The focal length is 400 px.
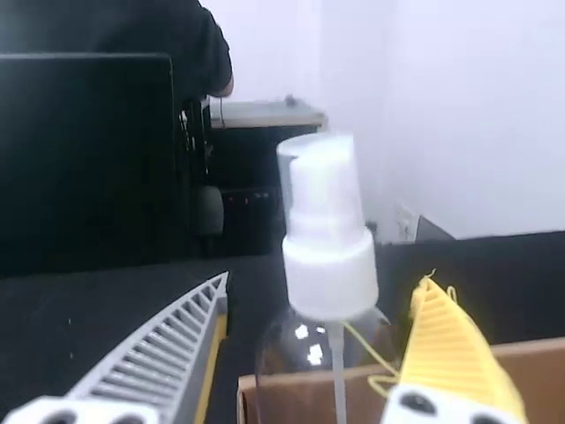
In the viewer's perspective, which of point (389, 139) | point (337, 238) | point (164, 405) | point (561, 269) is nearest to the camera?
point (164, 405)

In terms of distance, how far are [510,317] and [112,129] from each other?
0.502 metres

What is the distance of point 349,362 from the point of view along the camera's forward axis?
105 millimetres

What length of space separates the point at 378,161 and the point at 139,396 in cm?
164.0

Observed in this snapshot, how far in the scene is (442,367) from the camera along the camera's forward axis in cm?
8.5

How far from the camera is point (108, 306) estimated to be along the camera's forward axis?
1.024 ft

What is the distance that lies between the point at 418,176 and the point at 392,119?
0.269 metres

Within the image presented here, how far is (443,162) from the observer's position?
121.7cm

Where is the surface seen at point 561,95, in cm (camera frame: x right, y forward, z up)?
(57.6, 80.0, 22.1)

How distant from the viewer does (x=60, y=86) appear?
0.515 metres

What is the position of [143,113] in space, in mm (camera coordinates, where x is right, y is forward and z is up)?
(-177, 555, 129)

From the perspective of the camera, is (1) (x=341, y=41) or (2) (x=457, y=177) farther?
(1) (x=341, y=41)

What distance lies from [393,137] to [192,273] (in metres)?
1.316

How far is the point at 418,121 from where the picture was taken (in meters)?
1.330

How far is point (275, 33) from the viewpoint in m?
1.742

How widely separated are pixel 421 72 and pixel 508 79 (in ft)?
1.242

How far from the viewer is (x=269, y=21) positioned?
173.1 centimetres

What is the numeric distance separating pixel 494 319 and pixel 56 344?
303 mm

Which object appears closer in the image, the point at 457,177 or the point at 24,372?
the point at 24,372

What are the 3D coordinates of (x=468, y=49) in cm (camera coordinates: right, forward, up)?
(51.2, 105.3, 41.0)

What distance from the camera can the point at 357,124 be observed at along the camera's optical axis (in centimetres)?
165.5

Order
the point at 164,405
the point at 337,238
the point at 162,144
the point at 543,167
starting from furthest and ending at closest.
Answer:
the point at 543,167
the point at 162,144
the point at 337,238
the point at 164,405

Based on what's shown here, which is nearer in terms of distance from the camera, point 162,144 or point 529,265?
point 529,265
